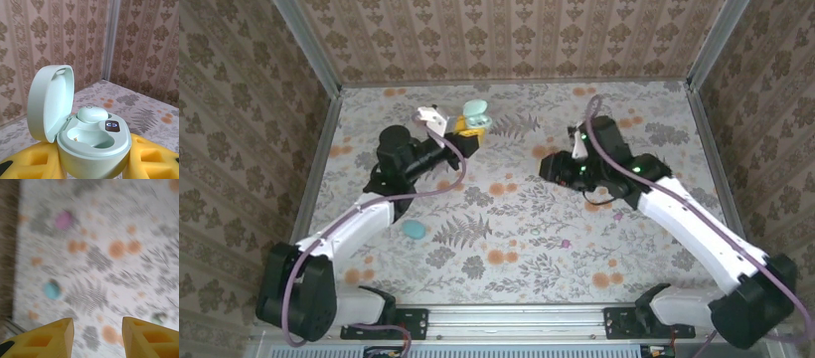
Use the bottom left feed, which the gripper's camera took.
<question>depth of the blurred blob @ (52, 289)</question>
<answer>Around 43.6 cm</answer>
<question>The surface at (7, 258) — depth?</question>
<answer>Around 69.7 cm</answer>
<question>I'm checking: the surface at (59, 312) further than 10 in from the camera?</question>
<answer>Yes</answer>
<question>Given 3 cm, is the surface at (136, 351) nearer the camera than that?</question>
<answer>No</answer>
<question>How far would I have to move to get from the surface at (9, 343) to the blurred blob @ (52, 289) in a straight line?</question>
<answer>Around 38.2 cm</answer>
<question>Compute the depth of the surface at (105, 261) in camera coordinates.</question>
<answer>Around 34.5 cm</answer>
